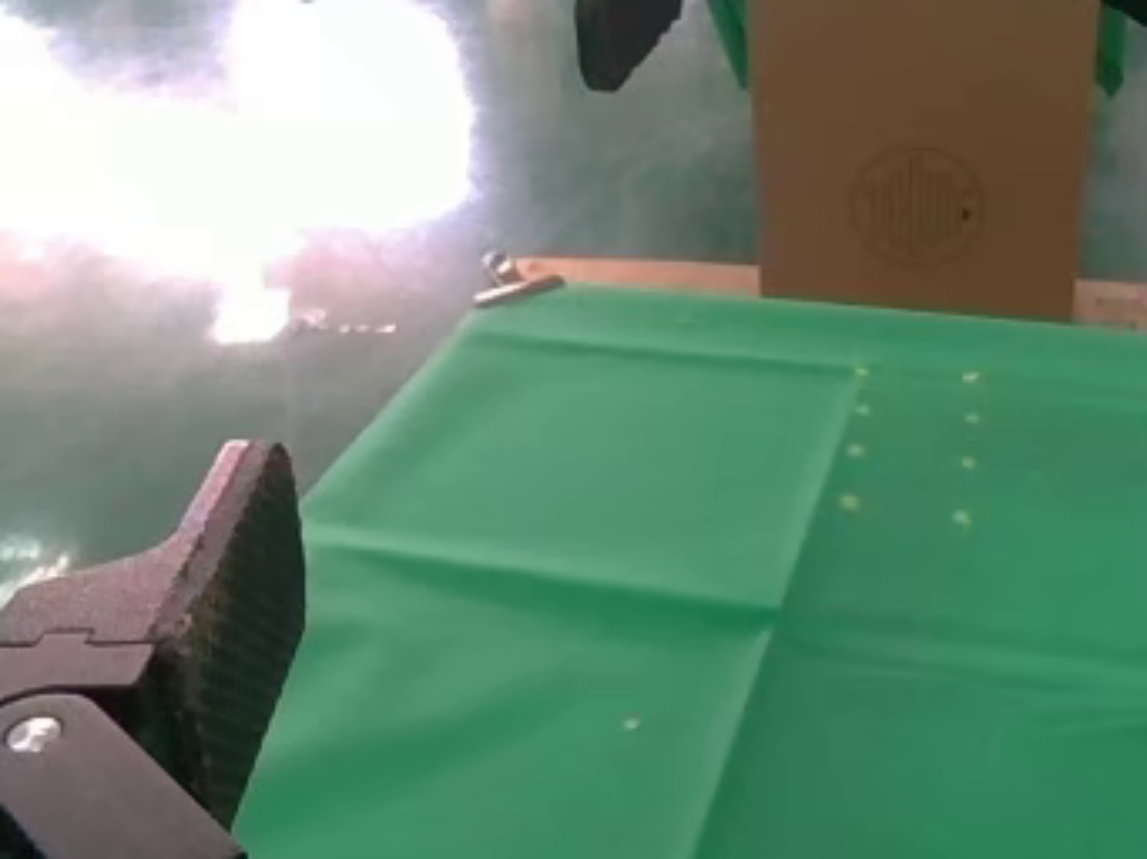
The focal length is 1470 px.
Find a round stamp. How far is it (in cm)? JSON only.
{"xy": [917, 206], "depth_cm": 145.9}
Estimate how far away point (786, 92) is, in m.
1.41
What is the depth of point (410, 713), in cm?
70.6
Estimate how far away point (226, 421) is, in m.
2.04
